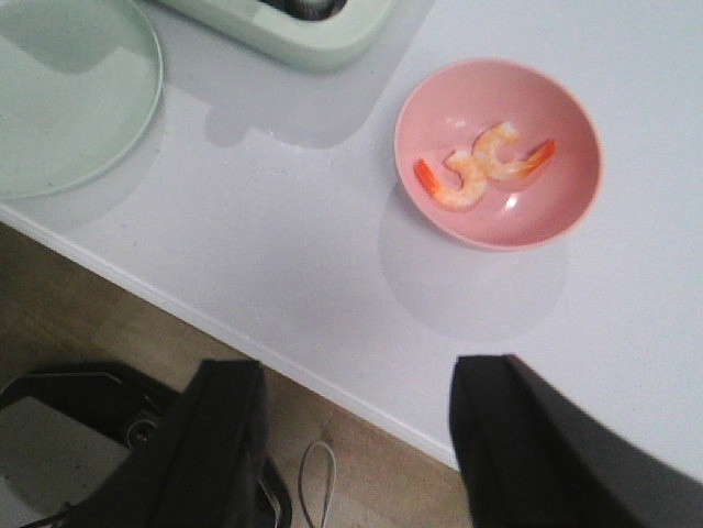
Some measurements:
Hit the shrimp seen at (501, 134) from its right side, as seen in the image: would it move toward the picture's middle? yes
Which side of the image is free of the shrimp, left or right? left
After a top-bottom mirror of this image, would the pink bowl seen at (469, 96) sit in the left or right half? right
